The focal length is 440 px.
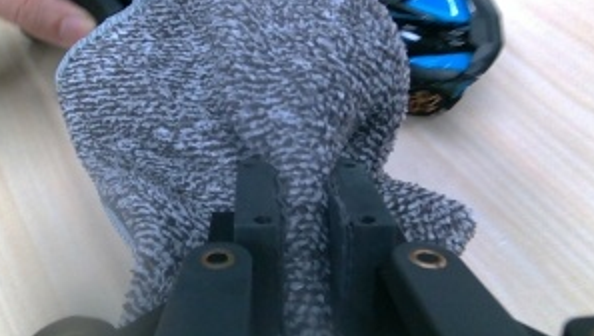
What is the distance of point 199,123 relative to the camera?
10.6 cm

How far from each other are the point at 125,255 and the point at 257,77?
0.13 m

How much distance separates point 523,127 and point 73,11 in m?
0.22

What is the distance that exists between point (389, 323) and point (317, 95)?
0.166 feet

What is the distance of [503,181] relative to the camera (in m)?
0.21

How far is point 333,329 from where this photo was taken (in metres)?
0.09

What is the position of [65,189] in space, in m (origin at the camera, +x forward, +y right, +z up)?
(0.208, -0.116, -0.011)

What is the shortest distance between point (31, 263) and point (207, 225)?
0.14 metres

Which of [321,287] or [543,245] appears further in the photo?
[543,245]

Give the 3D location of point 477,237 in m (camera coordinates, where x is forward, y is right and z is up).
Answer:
(0.198, 0.078, -0.030)

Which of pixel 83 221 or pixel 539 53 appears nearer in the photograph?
pixel 83 221

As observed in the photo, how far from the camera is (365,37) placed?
0.373 ft

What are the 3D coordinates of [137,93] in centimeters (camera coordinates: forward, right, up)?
(10.9, -4.2, 2.0)

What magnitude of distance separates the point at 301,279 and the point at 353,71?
0.169 ft

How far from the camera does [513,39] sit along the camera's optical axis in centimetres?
25.3

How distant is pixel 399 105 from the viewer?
12.2 centimetres

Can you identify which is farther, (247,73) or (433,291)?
(247,73)

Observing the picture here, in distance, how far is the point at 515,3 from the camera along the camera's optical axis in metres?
0.27

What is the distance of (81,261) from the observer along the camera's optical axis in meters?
0.19

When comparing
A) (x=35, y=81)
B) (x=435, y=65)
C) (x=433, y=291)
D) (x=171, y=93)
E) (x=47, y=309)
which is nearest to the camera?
(x=433, y=291)

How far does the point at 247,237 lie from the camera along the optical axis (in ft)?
0.24

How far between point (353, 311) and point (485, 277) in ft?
0.43

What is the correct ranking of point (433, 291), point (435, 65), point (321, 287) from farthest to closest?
point (435, 65) > point (321, 287) > point (433, 291)
